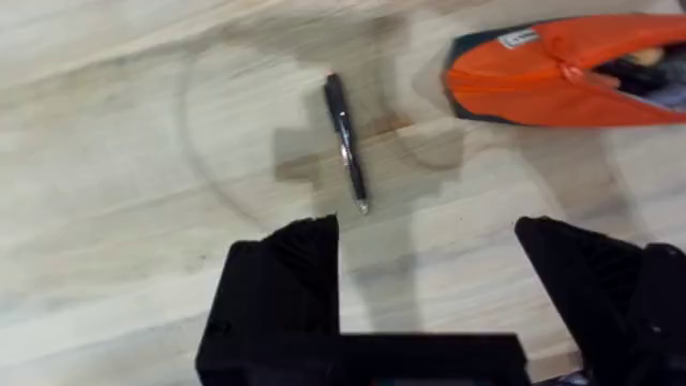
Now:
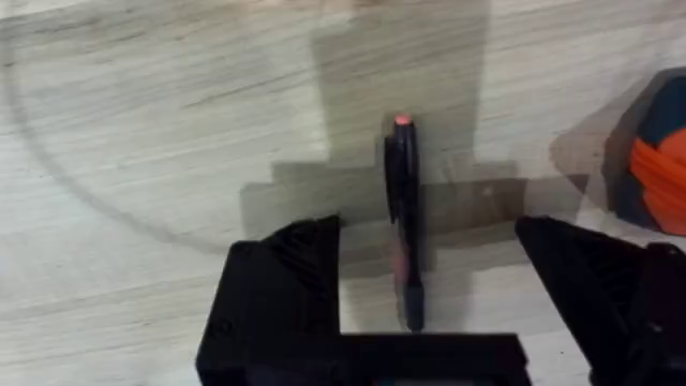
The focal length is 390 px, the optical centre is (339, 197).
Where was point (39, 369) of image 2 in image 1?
[147, 247]
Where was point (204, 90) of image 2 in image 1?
[236, 70]
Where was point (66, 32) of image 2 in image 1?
[176, 49]
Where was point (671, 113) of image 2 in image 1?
[457, 54]
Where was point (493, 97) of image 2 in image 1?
[375, 59]
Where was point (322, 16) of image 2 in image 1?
[287, 30]
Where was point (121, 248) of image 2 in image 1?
[196, 160]
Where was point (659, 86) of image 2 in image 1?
[457, 46]
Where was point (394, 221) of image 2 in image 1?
[337, 131]
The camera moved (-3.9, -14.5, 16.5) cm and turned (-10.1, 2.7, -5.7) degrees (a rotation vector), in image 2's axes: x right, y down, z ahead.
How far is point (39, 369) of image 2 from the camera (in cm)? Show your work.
In image 1: (147, 247)
Lens distortion: small
Without the rotation = (147, 247) rotated by (10.1, -2.7, 5.7) degrees = (123, 158)
Parallax in y = 158 − 369 = -211 px
Pixels from centre = 158 − 197 = -39 px
Depth = (focal length × move down − pixels from centre × move ahead) / parallax = (390 × (-14.5) − (-39) × 16.5) / (-211) = (-5655 − (-643.5)) / (-211) = -5011.5 / (-211) = 23.8 cm
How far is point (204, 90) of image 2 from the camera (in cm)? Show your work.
In image 1: (236, 70)
Lens distortion: small
Without the rotation = (236, 70) rotated by (10.1, -2.7, 5.7) degrees = (225, -26)
Parallax in y = -26 − 90 = -116 px
Pixels from centre = -26 − 197 = -223 px
Depth = (focal length × move down − pixels from centre × move ahead) / parallax = (390 × (-14.5) − (-223) × 16.5) / (-116) = (-5655 − (-3679.5)) / (-116) = -1975.5 / (-116) = 17.0 cm
